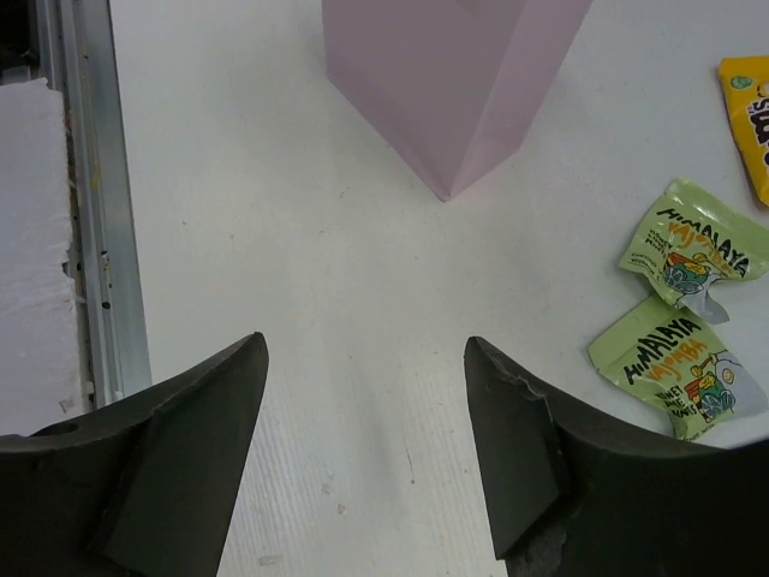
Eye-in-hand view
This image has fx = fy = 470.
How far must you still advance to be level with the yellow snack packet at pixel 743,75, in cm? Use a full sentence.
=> Along the gripper's pointing direction, the yellow snack packet at pixel 743,75 lies ahead of the fingertips by 30.6 centimetres.
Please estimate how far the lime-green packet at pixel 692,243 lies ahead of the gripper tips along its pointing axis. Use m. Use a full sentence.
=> The forward offset of the lime-green packet at pixel 692,243 from the gripper's fingertips along the gripper's axis is 0.165 metres.
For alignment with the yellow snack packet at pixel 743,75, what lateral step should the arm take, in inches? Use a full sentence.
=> Laterally, the yellow snack packet at pixel 743,75 lies away from the gripper tips by 11.9 inches right.
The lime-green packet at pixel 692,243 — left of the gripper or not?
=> no
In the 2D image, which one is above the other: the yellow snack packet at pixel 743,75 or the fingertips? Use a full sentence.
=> In the 2D image, the yellow snack packet at pixel 743,75 is above the fingertips.
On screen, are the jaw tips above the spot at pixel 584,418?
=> Yes.
